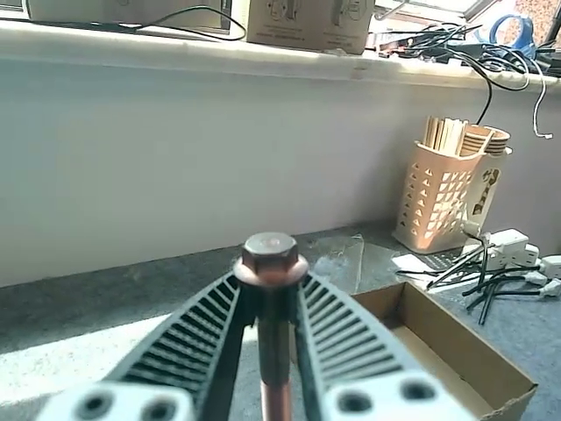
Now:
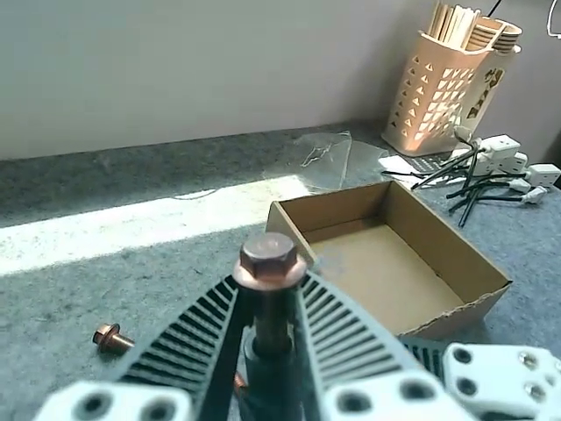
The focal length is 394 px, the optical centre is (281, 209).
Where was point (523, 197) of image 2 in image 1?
[541, 290]
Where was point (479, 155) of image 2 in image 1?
[489, 250]
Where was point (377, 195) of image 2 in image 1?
[392, 296]
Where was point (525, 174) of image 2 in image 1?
[539, 267]
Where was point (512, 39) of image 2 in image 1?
[502, 143]
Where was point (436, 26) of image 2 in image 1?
[430, 137]
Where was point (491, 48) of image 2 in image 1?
[483, 152]
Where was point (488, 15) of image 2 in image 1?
[477, 123]
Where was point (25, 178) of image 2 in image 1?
[63, 295]
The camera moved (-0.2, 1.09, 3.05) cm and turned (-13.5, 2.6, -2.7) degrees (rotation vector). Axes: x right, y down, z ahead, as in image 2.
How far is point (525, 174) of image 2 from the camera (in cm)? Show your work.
In image 1: (539, 267)
Lens distortion: small
Corrected for the turn = (539, 267) rotated by (13.5, -2.6, 2.7) degrees = (511, 185)
Parallax in x = 511 - 525 = -14 px
Pixels from centre = 511 - 281 = 230 px
Depth = (focal length * move right - pixels from centre * move ahead) / parallax = (394 * (-0.2) - 230 * 3.05) / (-14) = (-78.8 - 701.5) / (-14) = -780.3 / (-14) = 55.7 cm
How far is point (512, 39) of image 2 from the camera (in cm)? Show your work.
In image 1: (502, 143)
Lens distortion: small
Corrected for the turn = (502, 143) rotated by (13.5, -2.6, 2.7) degrees = (498, 56)
Parallax in y = 56 - 39 = 17 px
Pixels from centre = 56 - 209 = -153 px
Depth = (focal length * move down - pixels from centre * move ahead) / parallax = (394 * 1.09 - (-153) * 3.05) / 17 = (429.46 - (-466.65)) / 17 = 896.11 / 17 = 52.7 cm
